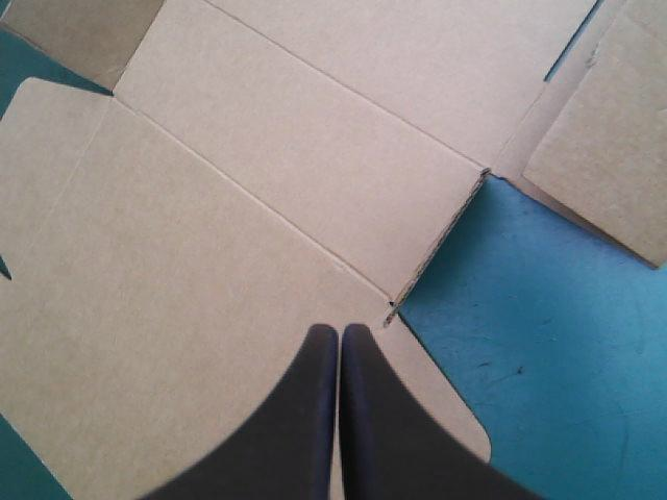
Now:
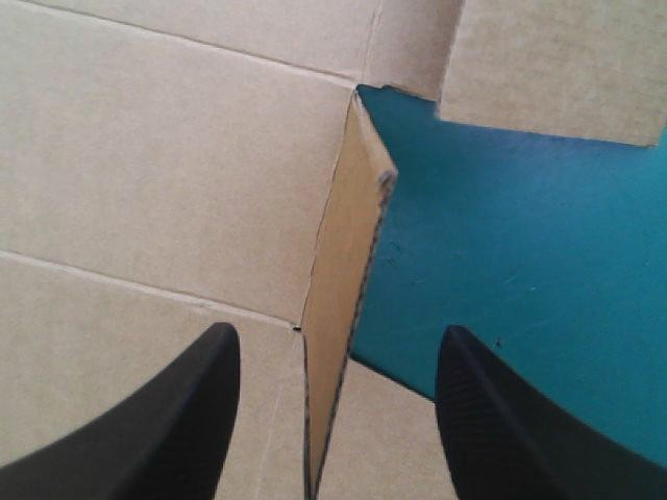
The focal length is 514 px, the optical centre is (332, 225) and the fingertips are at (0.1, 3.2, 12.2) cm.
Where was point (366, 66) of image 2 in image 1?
[495, 163]
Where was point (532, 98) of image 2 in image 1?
[575, 190]
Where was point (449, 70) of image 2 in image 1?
[536, 154]
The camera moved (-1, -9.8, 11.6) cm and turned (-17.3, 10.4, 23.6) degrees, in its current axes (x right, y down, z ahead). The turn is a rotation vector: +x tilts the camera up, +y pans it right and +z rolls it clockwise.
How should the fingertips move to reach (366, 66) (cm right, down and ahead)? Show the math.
Match in image 1: (495, 163)
Lens distortion: small
Without the rotation = (495, 163) rotated by (17.3, -10.4, -23.6) degrees = (337, -44)
Disparity in y = -44 - 66 = -110 px
Pixels from centre = -44 - 225 = -269 px
Depth = (focal length × move down - pixels from centre × move ahead) / disparity = (514 × (-9.8) - (-269) × 11.6) / (-110) = (-5037.2 - (-3120.4)) / (-110) = -1916.8 / (-110) = 17.4 cm
Right of the camera = (x - centre x) × depth / focal length = (366 - 332) × 17.4 / 514 = 1.2 cm
Down from the camera = (y - centre y) × depth / focal length = (66 - 225) × 17.4 / 514 = -5.4 cm
From the fingertips = (right, down, depth) - fingertips = (1.2, -5.4, 17.4) - (0.1, 3.2, 12.2) = (1.1, -8.6, 5.2) cm
Between the fingers? no
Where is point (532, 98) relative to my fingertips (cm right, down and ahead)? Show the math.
Match in image 1: (575, 190)
Lens distortion: small
Without the rotation = (575, 190) rotated by (17.3, -10.4, -23.6) degrees = (421, -44)
Disparity in y = -44 - 98 = -142 px
Pixels from centre = -44 - 225 = -269 px
Depth = (focal length × move down - pixels from centre × move ahead) / disparity = (514 × (-9.8) - (-269) × 11.6) / (-142) = (-5037.2 - (-3120.4)) / (-142) = -1916.8 / (-142) = 13.5 cm
Right of the camera = (x - centre x) × depth / focal length = (532 - 332) × 13.5 / 514 = 5.3 cm
Down from the camera = (y - centre y) × depth / focal length = (98 - 225) × 13.5 / 514 = -3.3 cm
From the fingertips = (right, down, depth) - fingertips = (5.3, -3.3, 13.5) - (0.1, 3.2, 12.2) = (5.2, -6.5, 1.3) cm
Between the fingers? no
